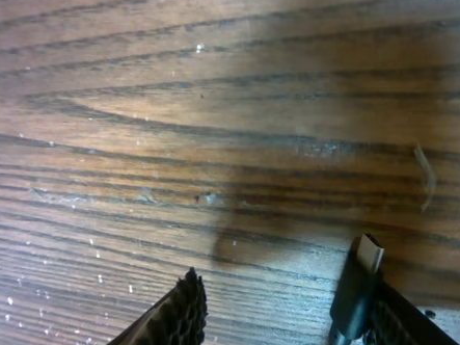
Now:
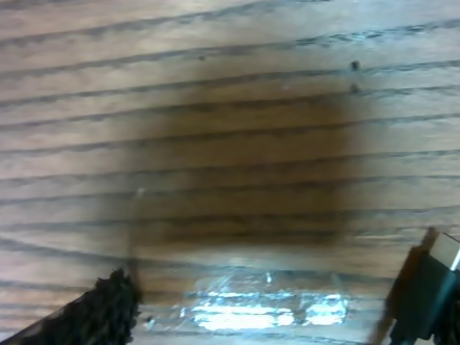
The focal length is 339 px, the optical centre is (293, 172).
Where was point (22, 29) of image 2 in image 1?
out of view
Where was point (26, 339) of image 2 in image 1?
on the gripper
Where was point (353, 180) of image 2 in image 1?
[456, 24]
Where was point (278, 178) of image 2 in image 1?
[358, 24]
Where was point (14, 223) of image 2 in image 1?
[84, 88]
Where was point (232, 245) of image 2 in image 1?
[300, 112]
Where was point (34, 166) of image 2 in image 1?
[98, 23]
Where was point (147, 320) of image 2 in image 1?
[211, 195]
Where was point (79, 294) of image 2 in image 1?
[146, 164]
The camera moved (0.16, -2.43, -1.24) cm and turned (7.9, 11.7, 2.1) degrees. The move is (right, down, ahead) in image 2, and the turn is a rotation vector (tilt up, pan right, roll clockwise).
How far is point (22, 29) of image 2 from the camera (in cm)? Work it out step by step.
Same point in image 1: out of view, so can't triangulate
Estimated depth ~ 8.8 cm
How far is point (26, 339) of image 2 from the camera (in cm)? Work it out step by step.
Same point in image 1: it moves with the camera, so can't triangulate
Estimated depth ~ 6.0 cm
